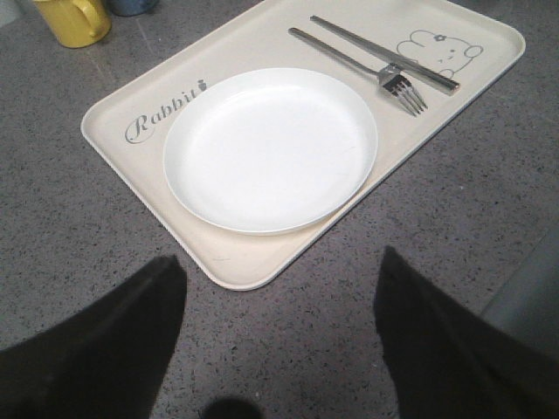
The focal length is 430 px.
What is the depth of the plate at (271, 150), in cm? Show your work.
True size ≈ 18.1 cm
Opposite edges: (164, 151), (376, 151)
Apparent size = 376 - 164 = 212 px
Depth = focal length × true size / apparent size = 430 × 18.1 / 212 = 36.7 cm
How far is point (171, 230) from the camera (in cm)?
33.3
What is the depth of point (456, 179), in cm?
34.6
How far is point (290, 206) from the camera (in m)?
0.34
